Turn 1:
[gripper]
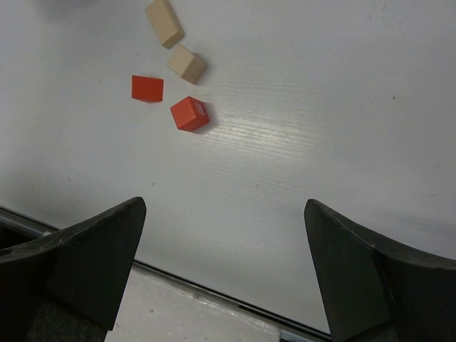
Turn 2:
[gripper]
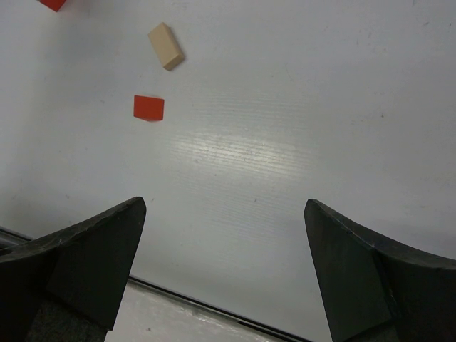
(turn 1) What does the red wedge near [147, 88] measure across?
1.5 inches
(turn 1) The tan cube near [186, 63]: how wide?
1.6 inches
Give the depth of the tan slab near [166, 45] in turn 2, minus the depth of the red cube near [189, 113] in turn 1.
2.1 inches
